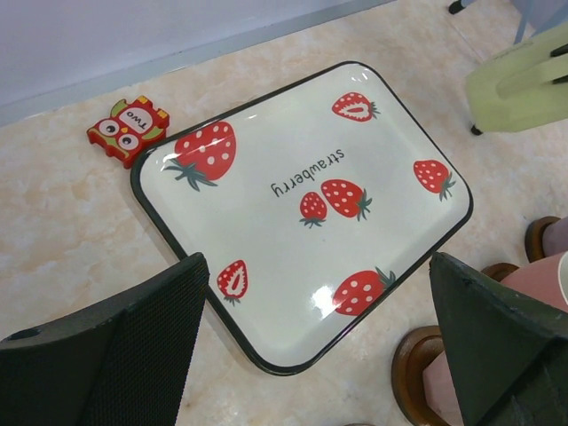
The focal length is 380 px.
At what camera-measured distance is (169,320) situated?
0.370ft

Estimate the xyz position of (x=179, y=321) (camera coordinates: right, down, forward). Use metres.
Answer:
(-0.031, 0.033, 0.120)

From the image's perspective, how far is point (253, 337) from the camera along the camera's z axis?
36.4cm

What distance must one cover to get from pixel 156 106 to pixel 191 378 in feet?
0.93

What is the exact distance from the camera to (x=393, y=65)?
562 mm

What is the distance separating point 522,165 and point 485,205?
0.12 m

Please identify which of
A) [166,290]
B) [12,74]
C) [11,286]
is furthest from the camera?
[12,74]

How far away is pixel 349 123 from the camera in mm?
492

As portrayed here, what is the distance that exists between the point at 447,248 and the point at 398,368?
6.56 inches

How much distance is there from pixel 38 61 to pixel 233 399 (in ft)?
1.22

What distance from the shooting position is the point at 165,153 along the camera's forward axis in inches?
15.91

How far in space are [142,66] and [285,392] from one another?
387 millimetres

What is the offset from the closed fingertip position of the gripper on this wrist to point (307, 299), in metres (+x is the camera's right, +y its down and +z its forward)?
(0.011, 0.069, 0.243)

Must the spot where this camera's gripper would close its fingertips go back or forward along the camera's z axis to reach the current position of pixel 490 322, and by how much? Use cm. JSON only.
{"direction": "back", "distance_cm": 5.7}

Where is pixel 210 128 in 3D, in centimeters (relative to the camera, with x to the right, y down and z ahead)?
(-7.9, -9.3, 42.9)

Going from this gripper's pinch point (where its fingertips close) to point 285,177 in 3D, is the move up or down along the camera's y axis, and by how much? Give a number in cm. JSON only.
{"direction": "up", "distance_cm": 5.9}

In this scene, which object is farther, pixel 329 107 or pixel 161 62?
pixel 329 107

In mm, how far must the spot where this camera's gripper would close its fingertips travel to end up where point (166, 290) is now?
60

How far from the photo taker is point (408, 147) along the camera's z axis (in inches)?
19.91

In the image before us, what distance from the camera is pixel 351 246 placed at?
428mm

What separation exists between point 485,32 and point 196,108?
21.88 inches

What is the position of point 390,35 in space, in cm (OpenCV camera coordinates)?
(16.6, -27.6, 58.3)

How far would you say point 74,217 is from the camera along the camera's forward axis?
0.37 m

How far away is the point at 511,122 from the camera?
0.34 m

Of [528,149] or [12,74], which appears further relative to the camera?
[528,149]

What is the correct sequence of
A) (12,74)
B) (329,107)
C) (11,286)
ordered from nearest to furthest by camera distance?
(11,286) < (12,74) < (329,107)
